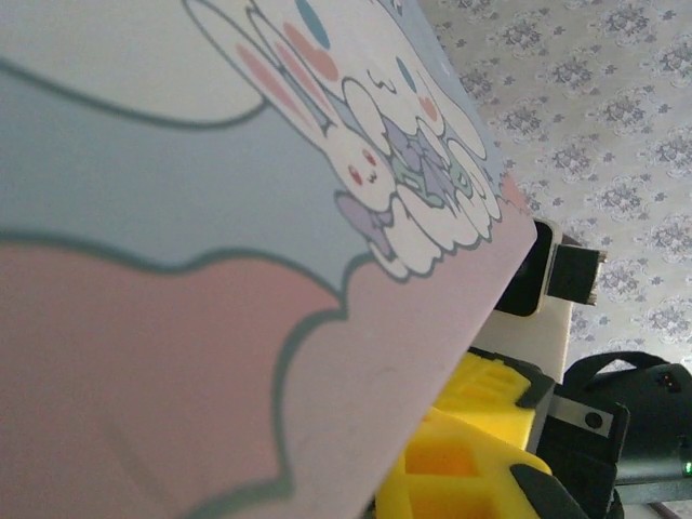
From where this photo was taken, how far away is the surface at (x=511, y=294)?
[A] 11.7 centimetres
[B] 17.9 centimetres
[B] 17.9 centimetres
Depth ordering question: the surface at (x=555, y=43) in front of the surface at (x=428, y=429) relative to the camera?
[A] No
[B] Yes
[A] No
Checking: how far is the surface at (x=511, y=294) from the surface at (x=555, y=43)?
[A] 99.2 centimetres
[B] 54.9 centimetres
[B] 54.9 centimetres
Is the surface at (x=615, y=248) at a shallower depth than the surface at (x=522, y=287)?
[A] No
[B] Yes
[A] No
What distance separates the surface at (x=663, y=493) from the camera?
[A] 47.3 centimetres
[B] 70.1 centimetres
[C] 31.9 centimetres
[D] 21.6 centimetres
[D] 21.6 centimetres
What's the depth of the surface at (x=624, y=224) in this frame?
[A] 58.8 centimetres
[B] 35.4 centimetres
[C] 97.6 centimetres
[A] 58.8 centimetres
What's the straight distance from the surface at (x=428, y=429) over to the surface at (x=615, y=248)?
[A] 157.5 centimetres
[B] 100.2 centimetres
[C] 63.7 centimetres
[C] 63.7 centimetres
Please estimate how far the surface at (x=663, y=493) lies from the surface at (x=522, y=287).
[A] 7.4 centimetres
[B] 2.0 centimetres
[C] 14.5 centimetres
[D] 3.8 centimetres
[C] 14.5 centimetres
